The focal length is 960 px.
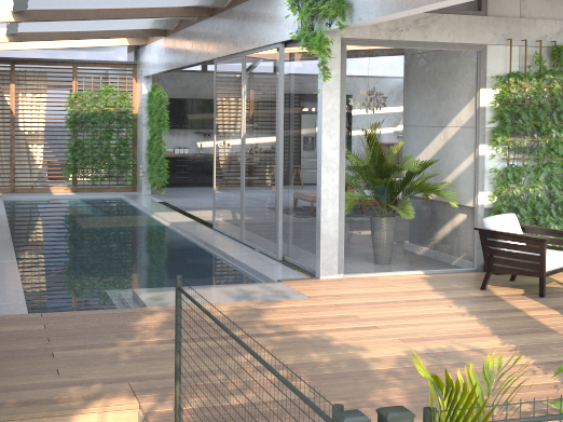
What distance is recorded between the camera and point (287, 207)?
12.0 m

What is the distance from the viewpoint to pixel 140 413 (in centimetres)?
589

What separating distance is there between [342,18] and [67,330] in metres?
3.98

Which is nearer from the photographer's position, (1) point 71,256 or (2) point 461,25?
(2) point 461,25

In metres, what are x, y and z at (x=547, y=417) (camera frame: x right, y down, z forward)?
(0.81, 0.62, 2.90)

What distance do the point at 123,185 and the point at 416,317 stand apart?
51.8 feet

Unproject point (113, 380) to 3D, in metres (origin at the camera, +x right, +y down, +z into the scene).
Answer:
(-1.11, 1.12, 6.48)

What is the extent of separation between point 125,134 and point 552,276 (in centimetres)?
1630

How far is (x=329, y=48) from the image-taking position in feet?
33.1

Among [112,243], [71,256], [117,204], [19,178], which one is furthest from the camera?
[19,178]

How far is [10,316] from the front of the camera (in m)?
8.52

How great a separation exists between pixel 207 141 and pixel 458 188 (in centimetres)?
1517

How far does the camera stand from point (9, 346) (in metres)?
7.42

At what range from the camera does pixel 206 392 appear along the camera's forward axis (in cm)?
620

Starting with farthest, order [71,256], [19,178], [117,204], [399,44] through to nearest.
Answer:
[19,178] → [117,204] → [71,256] → [399,44]

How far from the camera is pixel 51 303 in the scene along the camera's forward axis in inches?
377

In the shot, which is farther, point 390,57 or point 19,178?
point 19,178

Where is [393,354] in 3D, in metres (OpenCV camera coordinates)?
(0.84, 1.07, 7.18)

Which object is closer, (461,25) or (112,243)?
(461,25)

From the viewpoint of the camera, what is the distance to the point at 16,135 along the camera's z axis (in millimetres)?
22578

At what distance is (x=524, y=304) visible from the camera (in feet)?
29.9

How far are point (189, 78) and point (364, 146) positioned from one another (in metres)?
15.3

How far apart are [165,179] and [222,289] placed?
464 inches
